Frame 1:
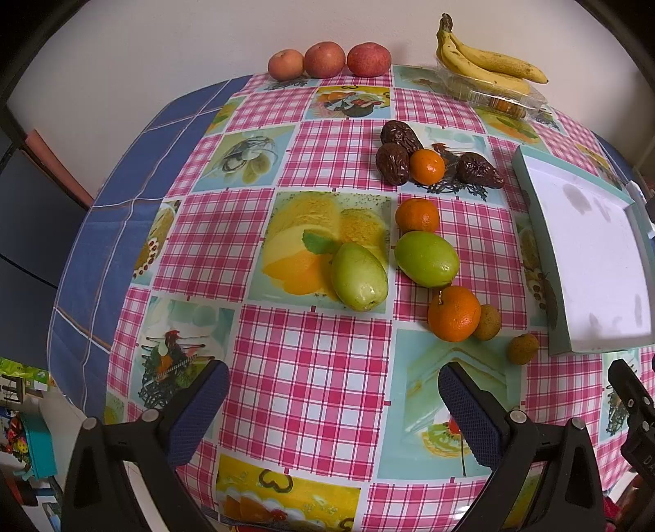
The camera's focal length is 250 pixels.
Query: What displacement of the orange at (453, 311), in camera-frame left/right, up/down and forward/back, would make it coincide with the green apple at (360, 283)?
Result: left: 6.1 centimetres, then up: 1.8 centimetres, then forward: 1.2 centimetres
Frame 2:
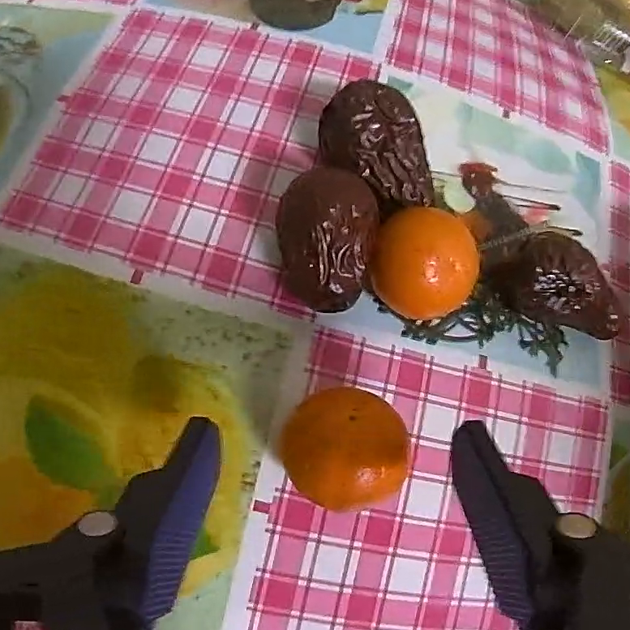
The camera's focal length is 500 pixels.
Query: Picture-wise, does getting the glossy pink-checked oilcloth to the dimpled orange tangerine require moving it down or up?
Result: down
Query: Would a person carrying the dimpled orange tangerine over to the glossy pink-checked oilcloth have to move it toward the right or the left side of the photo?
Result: left
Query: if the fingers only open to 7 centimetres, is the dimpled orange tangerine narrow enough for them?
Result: yes
